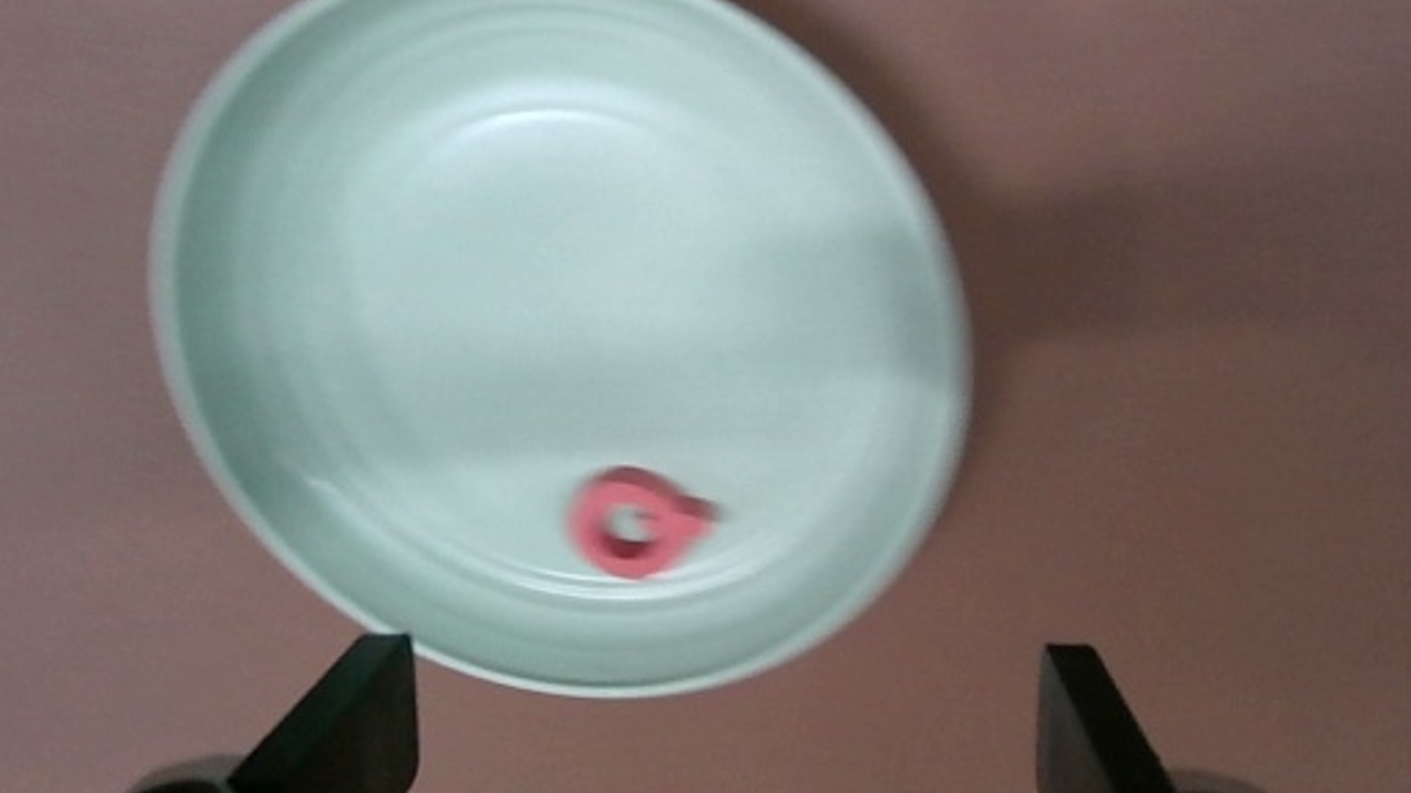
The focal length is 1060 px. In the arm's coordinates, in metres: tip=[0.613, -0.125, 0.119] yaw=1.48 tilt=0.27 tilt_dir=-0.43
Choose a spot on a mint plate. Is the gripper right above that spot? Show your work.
Mint plate: pixel (354, 151)
Going straight down, the gripper lands at: (797, 380)
Offset right in the picture ≈ -0.110 m
Offset up in the picture ≈ 0.061 m
Picture right, in the arm's axes = (cos(yaw), sin(yaw)) = (cos(1.48), sin(1.48)) = (0.091, 0.996)
Picture up, in the arm's axes = (-sin(yaw), cos(yaw)) = (-0.996, 0.091)
Move = offset right × picture right + offset up × picture up = -0.110 × (0.091, 0.996) + 0.061 × (-0.996, 0.091) = (-0.071, -0.104) m
Target = tip + move = (0.613, -0.125) + (-0.071, -0.104) = (0.542, -0.229) m
Length of the move = √((-0.071)² + (-0.104)²) = 0.126 m
Lined up (within 0.02 m)? 0.126 ≥ 0.02, so no
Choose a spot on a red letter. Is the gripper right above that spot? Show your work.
Red letter: pixel (638, 520)
Going straight down, the gripper lands at: (797, 380)
Offset right in the picture ≈ -0.045 m
Offset up in the picture ≈ -0.043 m
Picture right, in the arm's axes = (cos(yaw), sin(yaw)) = (cos(1.48), sin(1.48)) = (0.091, 0.996)
Picture up, in the arm's axes = (-sin(yaw), cos(yaw)) = (-0.996, 0.091)
Move = offset right × picture right + offset up × picture up = -0.045 × (0.091, 0.996) + (-0.043) × (-0.996, 0.091) = (0.039, -0.049) m
Target = tip + move = (0.613, -0.125) + (0.039, -0.049) = (0.652, -0.174) m
Length of the move = √(0.039² + (-0.049)²) = 0.063 m
Lined up (within 0.02 m)? 0.063 ≥ 0.02, so no
